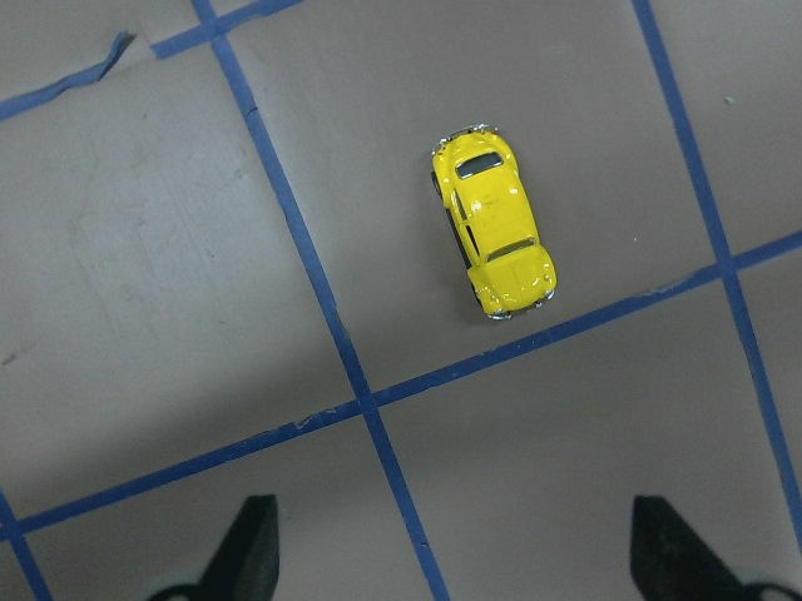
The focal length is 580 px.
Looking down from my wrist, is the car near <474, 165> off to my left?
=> No.
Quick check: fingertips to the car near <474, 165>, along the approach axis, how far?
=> 17.6cm.
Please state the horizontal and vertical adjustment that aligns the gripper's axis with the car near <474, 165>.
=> 2.5cm to the right, then 11.4cm up.
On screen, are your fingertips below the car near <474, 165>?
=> Yes.
